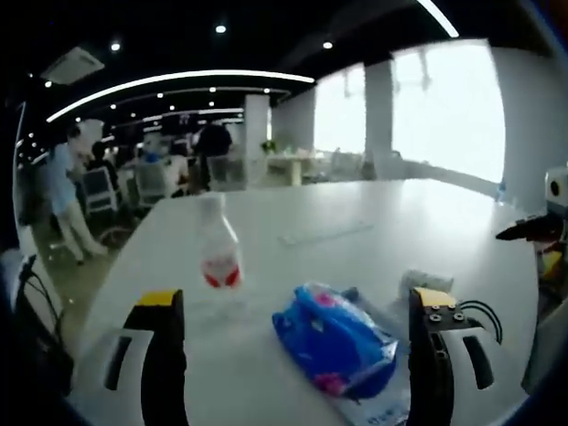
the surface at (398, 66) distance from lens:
1.89 metres.
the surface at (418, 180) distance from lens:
1.42 metres.
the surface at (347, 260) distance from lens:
0.38 metres.
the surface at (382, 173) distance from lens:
1.41 metres.
